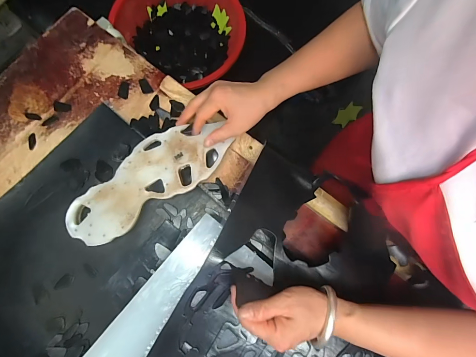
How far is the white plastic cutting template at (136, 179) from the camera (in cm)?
42.1
